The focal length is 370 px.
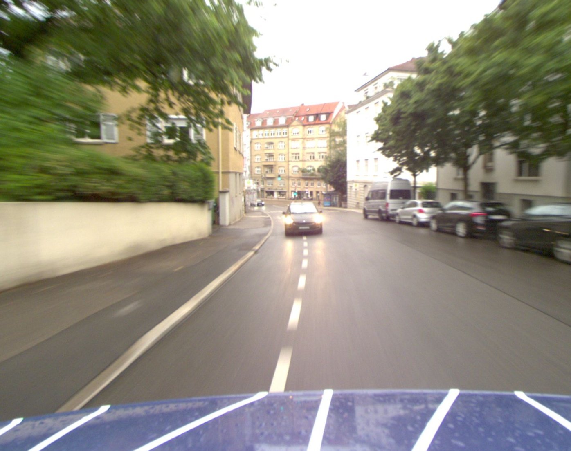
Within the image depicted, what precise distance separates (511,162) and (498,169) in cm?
130

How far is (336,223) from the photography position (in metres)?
22.8

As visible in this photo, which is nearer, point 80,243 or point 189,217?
point 80,243

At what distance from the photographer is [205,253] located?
11.4 metres

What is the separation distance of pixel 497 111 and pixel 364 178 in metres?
36.6

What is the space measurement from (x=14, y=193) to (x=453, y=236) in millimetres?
13849

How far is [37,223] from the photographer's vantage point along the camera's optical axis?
22.7ft

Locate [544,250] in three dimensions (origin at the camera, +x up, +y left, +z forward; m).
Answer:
(-0.63, -6.42, 8.51)

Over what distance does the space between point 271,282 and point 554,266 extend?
6521mm

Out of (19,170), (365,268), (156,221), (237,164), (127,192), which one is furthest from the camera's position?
(237,164)

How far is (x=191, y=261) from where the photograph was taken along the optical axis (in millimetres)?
10073

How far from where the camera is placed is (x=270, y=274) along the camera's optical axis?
872 centimetres

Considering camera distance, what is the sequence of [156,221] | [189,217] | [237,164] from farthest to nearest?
[237,164] → [189,217] → [156,221]

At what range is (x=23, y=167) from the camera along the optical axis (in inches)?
264

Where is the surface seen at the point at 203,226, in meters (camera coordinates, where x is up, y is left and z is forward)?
(-0.01, 3.04, 14.99)

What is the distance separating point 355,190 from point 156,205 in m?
44.3

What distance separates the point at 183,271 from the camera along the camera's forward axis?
28.8 feet

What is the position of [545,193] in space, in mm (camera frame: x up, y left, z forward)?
(1677, -13671, 17862)

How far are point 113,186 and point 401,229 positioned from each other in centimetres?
1359

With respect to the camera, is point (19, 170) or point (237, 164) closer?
point (19, 170)

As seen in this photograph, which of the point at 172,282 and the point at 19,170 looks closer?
the point at 19,170

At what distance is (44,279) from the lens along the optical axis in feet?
23.3

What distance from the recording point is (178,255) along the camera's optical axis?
1096cm
